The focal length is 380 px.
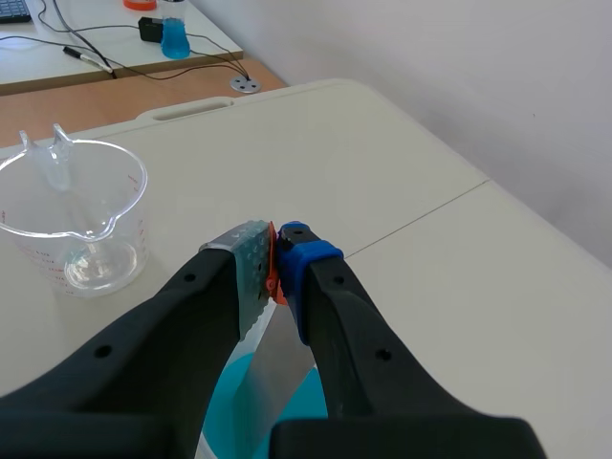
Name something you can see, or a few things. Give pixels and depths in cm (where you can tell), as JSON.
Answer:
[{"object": "orange handle", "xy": [273, 273], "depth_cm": 12.6}, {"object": "plate", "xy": [305, 402]}, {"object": "solution", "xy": [230, 402], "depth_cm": 22.0}]

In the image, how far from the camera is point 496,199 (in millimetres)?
438

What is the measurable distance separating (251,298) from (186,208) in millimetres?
260

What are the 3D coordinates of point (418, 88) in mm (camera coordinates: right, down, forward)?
(189, -245, 660)

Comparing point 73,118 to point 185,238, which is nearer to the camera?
point 185,238

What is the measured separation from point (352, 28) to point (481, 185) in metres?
0.448

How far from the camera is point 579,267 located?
38.8 centimetres

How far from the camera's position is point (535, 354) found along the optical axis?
1.020 feet

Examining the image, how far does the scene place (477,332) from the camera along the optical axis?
0.316m

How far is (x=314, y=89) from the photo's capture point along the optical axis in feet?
1.729

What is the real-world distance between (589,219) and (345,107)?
1.231 ft

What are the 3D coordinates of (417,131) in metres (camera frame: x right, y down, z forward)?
(0.143, -0.129, 0.505)

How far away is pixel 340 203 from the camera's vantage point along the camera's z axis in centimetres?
39.0

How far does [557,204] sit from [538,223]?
6.34 inches

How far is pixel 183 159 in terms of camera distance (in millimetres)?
392

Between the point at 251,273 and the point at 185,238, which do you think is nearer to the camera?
the point at 251,273

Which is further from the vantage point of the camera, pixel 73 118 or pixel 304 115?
pixel 73 118

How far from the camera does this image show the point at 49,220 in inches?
10.66
